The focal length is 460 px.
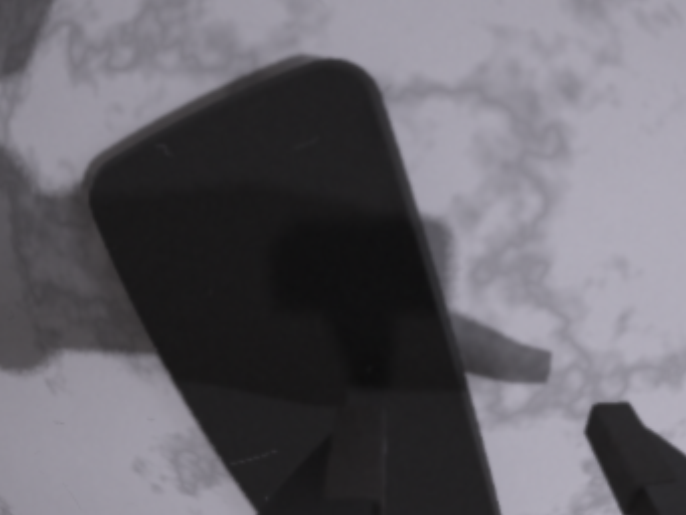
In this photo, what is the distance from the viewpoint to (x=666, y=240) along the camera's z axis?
0.085m

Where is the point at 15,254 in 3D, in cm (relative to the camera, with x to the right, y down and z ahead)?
(-9.5, -0.5, 11.0)

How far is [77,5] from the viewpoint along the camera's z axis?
0.087 metres

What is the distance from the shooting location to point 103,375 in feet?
0.386

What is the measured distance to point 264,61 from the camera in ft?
0.287

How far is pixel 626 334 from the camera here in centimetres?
9.3

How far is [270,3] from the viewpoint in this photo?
0.084 metres

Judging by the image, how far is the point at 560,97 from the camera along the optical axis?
81mm

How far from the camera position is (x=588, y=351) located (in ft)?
0.313

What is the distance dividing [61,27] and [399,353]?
113 mm

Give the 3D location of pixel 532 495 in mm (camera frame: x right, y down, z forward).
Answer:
(54, 68, 111)
